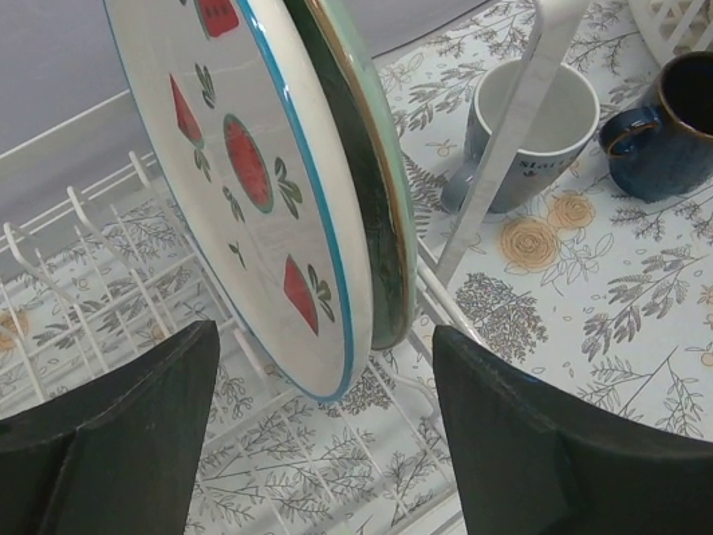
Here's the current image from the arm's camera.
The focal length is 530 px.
Depth to the spot at [639, 372], please. A rough figure will do. Tell me briefly.
Close to 327 mm.
How far is the spot at [598, 355] from me, looking through this camera? A rough figure will do. Tell me briefly.
Around 331 mm.
Which one's further back, the spot at [298, 23] or the spot at [416, 106]? Answer in a sentence.
The more distant is the spot at [416, 106].
which is nearer, the spot at [169, 499] or the spot at [614, 259]
Tell me briefly.
the spot at [169, 499]
